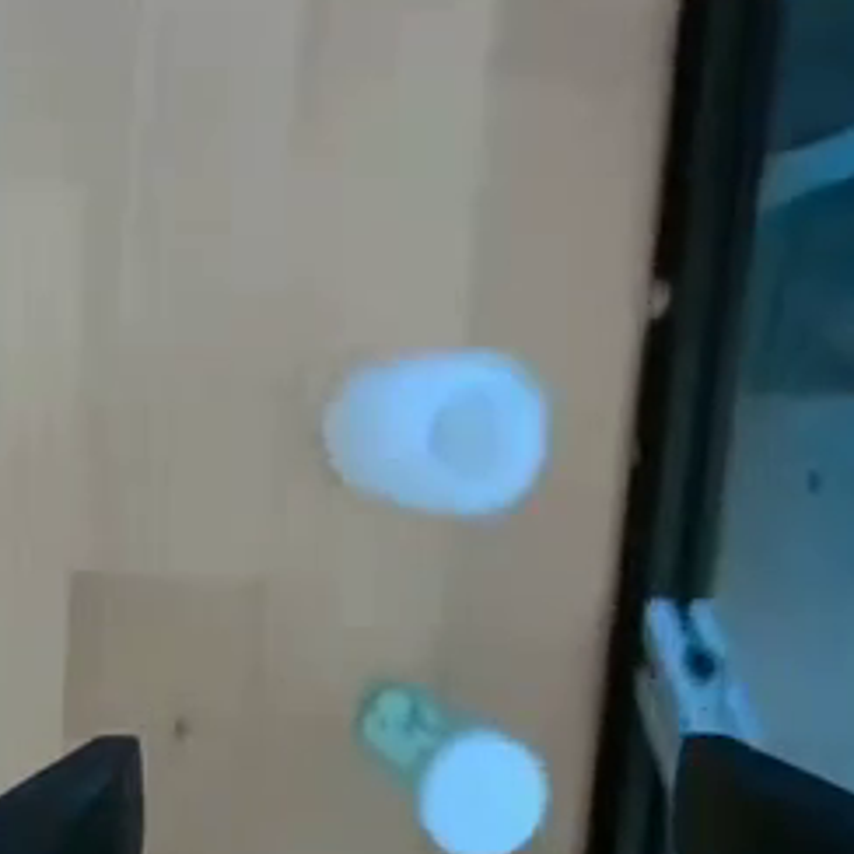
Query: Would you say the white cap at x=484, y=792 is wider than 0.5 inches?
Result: yes
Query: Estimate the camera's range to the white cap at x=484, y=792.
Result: 9.3 inches
